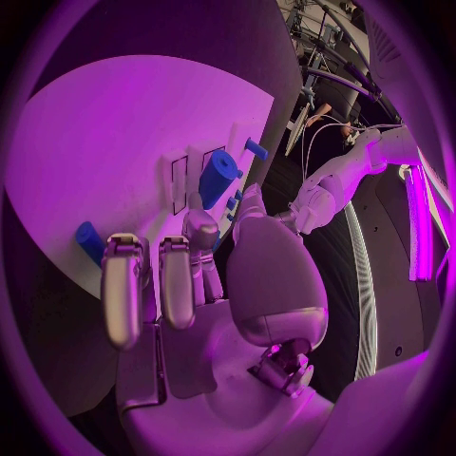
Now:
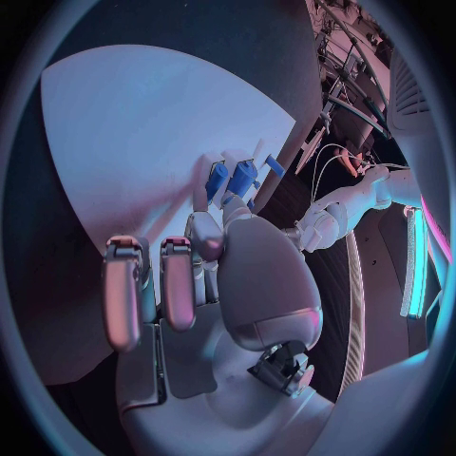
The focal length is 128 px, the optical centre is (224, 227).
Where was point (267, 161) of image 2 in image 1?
[247, 147]
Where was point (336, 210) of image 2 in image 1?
[330, 183]
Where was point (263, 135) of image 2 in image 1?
[236, 118]
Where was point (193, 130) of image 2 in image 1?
[141, 133]
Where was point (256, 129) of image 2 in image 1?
[225, 113]
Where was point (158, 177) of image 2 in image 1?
[114, 194]
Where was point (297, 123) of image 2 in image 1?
[276, 100]
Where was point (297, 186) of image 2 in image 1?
[289, 167]
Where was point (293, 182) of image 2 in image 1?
[284, 165]
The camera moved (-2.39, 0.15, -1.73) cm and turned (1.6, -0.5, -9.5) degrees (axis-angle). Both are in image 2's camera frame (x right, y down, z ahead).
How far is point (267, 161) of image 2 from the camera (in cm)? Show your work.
In image 1: (247, 147)
Lens distortion: too large to triangulate
Depth by eye ≈ 23.6 cm
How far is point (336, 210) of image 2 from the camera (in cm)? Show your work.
In image 1: (330, 183)
Lens distortion: too large to triangulate
Depth by eye ≈ 27.6 cm
